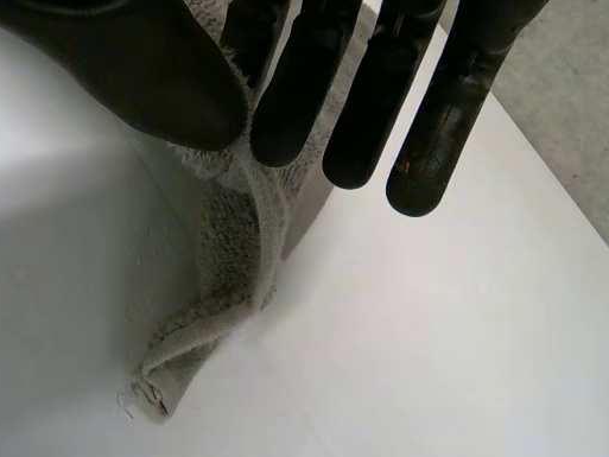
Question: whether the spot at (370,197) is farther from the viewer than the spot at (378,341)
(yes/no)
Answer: yes

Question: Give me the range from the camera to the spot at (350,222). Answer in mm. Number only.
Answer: 252

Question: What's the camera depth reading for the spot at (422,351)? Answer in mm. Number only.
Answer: 243

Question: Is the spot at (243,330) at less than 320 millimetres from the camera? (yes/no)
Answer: yes

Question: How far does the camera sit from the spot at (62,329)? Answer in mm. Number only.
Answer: 134

